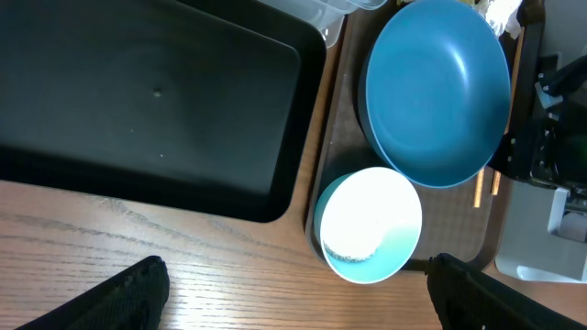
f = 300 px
Operator: How far is the blue bowl at (435, 95) from where the fingertips are? Use a full sentence.
Robot: The blue bowl at (435, 95) sits 0.342 m from the gripper's fingertips.
Operator: side-to-side offset of the black tray at (160, 88) from fingertips
Use a full sentence.
Robot: The left/right displacement of the black tray at (160, 88) relative to the tool tip is 0.121 m to the left.
Operator: Suppose you drive the end effector forward by 0.1 m. Would you still come up short of the black tray at (160, 88)? (yes/no)
Robot: yes
